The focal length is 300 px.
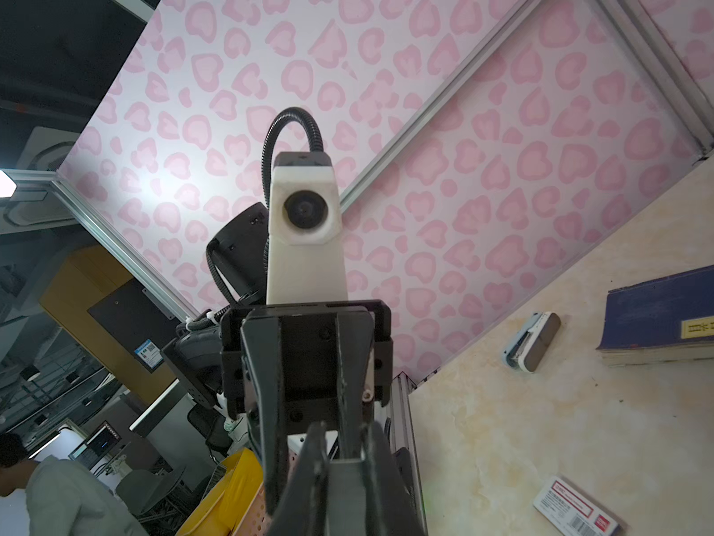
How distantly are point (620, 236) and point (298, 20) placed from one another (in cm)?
71.2

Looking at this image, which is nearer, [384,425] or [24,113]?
[384,425]

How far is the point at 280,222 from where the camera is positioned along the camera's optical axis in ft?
0.48

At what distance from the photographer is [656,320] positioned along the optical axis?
38.3 centimetres

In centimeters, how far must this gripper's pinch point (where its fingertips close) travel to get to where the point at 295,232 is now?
9.3

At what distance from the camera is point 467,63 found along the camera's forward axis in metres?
0.57

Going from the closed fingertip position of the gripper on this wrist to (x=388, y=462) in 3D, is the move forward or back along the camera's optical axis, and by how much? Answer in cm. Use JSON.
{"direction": "back", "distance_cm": 1.9}

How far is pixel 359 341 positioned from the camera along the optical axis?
145 mm

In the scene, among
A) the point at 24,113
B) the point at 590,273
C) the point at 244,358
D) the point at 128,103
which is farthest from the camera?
the point at 24,113

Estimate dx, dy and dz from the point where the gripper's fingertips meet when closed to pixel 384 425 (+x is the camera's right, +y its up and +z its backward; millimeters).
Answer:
(64, -272, -566)

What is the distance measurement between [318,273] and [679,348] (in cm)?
40.6

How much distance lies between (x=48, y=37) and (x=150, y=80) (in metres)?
1.82

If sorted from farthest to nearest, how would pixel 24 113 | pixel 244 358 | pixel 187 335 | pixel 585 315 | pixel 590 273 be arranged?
pixel 24 113 → pixel 590 273 → pixel 585 315 → pixel 187 335 → pixel 244 358

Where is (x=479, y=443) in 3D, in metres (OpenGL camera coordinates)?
(0.180, -0.242, -0.453)

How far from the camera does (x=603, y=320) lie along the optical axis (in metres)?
0.45

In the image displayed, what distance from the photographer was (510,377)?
502mm

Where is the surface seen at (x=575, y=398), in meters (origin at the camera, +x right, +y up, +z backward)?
(0.279, -0.156, -0.399)

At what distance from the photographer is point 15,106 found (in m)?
1.65

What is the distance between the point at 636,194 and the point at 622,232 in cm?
14.6

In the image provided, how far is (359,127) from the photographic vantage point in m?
0.64

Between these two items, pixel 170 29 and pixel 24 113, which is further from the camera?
pixel 24 113

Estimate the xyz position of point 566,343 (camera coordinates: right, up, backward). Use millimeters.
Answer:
(314, -107, -469)

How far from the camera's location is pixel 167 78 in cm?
63.5

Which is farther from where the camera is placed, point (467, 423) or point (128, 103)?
point (128, 103)

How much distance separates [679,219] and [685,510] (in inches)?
15.84

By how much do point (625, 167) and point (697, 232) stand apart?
0.23 meters

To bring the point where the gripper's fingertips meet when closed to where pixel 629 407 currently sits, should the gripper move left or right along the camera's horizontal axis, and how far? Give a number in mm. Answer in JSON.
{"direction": "right", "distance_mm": 307}
